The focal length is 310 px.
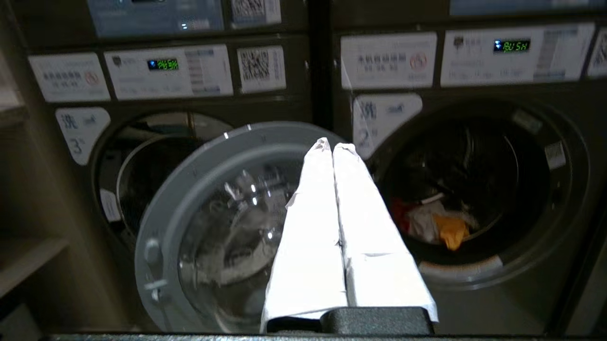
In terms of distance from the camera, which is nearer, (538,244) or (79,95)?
(79,95)

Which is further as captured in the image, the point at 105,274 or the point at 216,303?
the point at 105,274

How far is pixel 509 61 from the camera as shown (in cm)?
61.6

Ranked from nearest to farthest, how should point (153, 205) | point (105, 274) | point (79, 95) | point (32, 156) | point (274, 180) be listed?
point (153, 205), point (274, 180), point (79, 95), point (32, 156), point (105, 274)

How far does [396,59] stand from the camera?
0.635 m

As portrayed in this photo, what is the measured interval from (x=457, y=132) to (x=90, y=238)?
107.8 cm

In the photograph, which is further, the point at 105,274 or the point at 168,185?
the point at 105,274

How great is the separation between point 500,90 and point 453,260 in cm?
50.5

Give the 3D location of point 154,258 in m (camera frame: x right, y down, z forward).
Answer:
(-0.263, 0.156, 0.543)

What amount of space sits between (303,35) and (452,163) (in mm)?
472

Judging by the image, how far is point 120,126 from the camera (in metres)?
0.750

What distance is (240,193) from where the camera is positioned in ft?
1.976

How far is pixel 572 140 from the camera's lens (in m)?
0.694

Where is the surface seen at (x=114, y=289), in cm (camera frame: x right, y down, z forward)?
(-63.0, 39.8, 102.0)

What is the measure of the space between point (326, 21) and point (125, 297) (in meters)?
1.069

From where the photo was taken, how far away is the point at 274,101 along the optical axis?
706 millimetres

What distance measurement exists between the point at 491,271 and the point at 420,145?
0.441 m

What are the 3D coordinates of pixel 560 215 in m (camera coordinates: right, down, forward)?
(0.667, 0.118, 0.797)

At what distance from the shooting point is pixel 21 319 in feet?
2.831

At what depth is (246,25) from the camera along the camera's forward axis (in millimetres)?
640

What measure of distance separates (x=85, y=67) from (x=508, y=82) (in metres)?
0.911

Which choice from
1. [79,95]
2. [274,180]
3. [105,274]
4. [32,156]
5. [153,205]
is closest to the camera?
[153,205]

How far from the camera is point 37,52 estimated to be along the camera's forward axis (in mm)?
683
